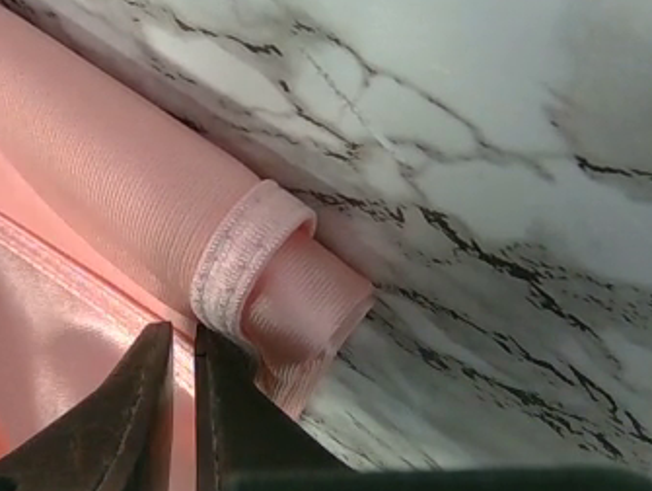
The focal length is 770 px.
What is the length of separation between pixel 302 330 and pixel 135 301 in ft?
0.17

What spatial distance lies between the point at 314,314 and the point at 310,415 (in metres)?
0.05

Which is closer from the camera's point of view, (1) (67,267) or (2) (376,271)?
(2) (376,271)

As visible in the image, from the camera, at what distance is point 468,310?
10.6 centimetres

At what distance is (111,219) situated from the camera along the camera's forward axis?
0.11 meters

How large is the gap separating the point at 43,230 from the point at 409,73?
94 millimetres

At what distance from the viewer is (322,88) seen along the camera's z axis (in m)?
0.09

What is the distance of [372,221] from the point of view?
0.10 meters

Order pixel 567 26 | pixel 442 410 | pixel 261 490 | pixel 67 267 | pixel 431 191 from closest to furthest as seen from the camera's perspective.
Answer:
pixel 261 490 < pixel 567 26 < pixel 431 191 < pixel 442 410 < pixel 67 267

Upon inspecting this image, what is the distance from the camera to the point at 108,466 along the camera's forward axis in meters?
0.08

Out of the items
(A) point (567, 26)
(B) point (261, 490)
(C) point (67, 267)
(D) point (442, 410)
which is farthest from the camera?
(C) point (67, 267)

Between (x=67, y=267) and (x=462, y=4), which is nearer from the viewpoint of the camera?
(x=462, y=4)

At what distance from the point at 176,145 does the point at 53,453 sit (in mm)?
47

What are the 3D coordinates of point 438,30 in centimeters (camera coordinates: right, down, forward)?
(1.1, -2.2, 7.9)

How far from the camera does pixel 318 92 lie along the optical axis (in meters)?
0.09

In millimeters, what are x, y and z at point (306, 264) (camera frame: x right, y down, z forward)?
(-3, 3, 110)

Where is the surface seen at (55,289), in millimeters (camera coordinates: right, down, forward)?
(-60, 10, 163)

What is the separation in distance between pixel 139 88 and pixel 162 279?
2.9 centimetres

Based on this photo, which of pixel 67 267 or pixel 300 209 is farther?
pixel 67 267

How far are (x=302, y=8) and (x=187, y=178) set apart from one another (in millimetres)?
31

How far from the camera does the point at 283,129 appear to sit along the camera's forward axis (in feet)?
0.34

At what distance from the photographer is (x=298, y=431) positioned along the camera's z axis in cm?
9.2

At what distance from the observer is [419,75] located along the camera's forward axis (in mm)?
84
